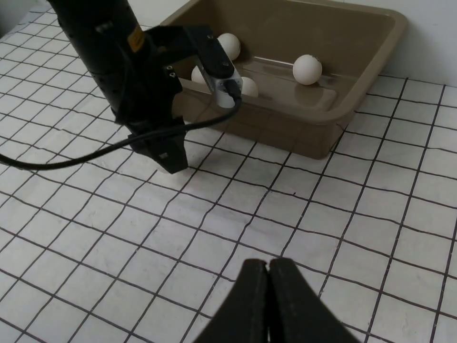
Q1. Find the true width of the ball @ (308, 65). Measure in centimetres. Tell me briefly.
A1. Side to side, the width of the ball @ (308, 65) is about 4.0 cm.

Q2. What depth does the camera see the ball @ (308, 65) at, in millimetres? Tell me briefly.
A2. The ball @ (308, 65) has a depth from the camera of 593 mm.

